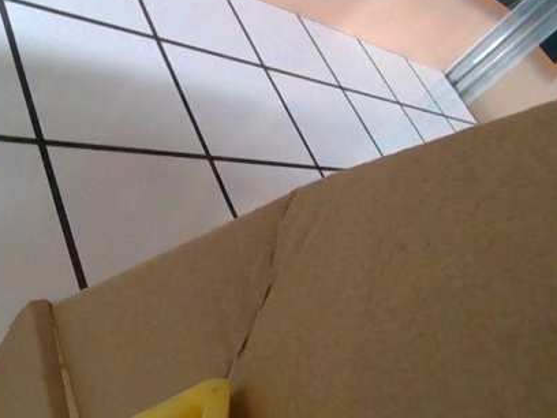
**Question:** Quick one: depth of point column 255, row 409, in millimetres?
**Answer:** Estimated at 82 mm.

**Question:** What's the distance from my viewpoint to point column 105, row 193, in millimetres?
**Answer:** Its depth is about 254 mm.

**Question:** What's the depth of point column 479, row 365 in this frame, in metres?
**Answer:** That's 0.055 m.

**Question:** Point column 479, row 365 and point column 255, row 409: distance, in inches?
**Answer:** Straight line: 1.5 in.

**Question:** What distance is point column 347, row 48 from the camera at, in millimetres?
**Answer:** Roughly 573 mm.

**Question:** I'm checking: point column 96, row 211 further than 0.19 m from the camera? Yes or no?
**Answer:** Yes.

